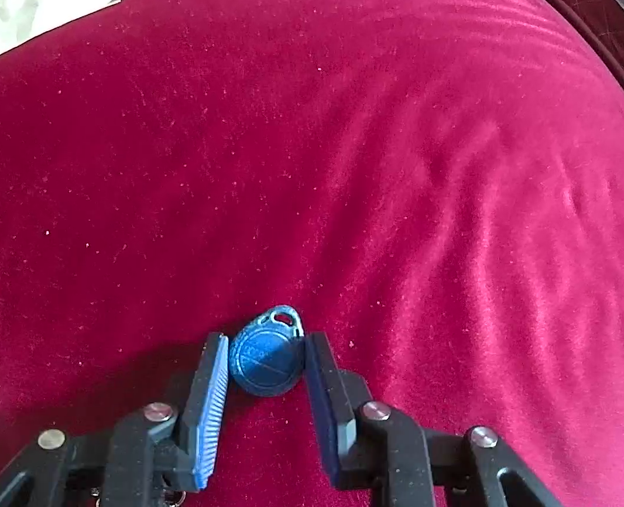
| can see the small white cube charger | 0 |
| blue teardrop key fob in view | 1 |
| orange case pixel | not in the image |
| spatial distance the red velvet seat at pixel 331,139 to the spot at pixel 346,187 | 1 in |
